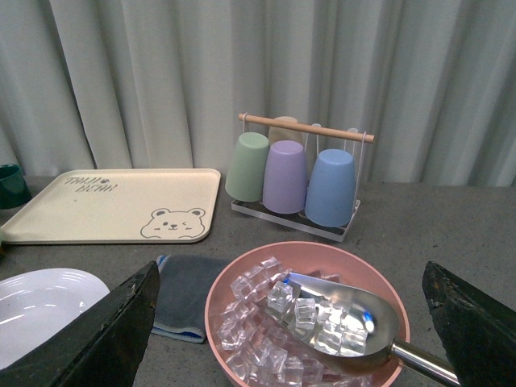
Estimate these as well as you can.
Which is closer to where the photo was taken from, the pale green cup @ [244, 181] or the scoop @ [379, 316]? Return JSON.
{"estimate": "scoop"}

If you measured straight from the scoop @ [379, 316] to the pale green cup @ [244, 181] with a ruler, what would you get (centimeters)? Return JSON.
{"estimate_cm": 32.5}

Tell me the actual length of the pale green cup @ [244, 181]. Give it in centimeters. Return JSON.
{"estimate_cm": 12.3}

